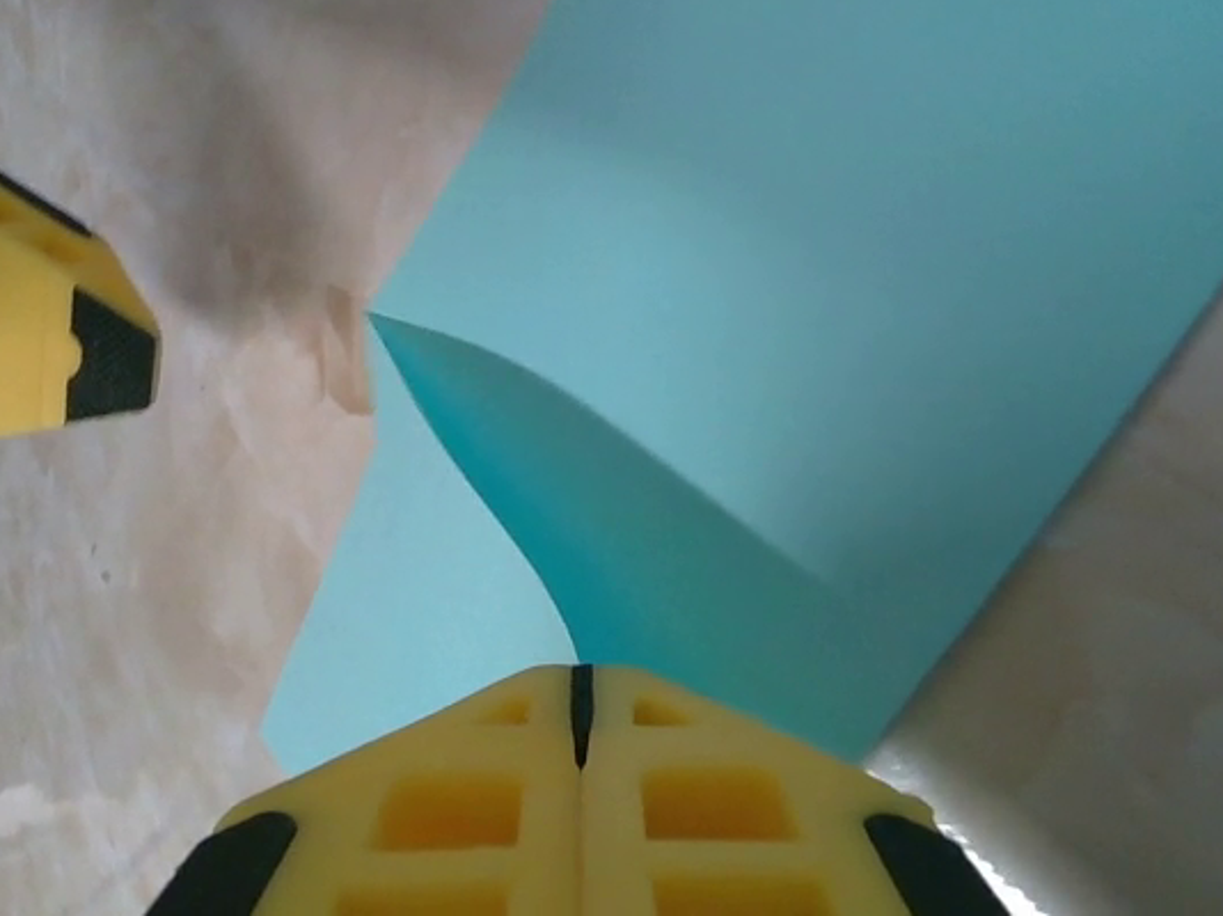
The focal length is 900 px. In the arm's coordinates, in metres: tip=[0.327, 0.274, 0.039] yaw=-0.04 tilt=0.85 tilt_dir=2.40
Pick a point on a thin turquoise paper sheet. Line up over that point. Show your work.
Thin turquoise paper sheet: pixel (896, 124)
Spot straight below the gripper: (730, 663)
Offset right in the picture ≈ 0.023 m
Offset up in the picture ≈ 0.064 m
Picture right, in the arm's axes = (cos(yaw), sin(yaw)) = (cos(-0.04), sin(-0.04)) = (0.999, -0.040)
Picture up, in the arm's axes = (-sin(yaw), cos(yaw)) = (0.040, 0.999)
Move = offset right × picture right + offset up × picture up = 0.023 × (0.999, -0.040) + 0.064 × (0.040, 0.999) = (0.026, 0.063) m
New position = tip + move = (0.327, 0.274) + (0.026, 0.063) = (0.353, 0.337) m
Distance to move = √(0.026² + 0.063²) = 0.068 m
Lined up before the move (within 0.02 m)? 0.068 ≥ 0.02, so no
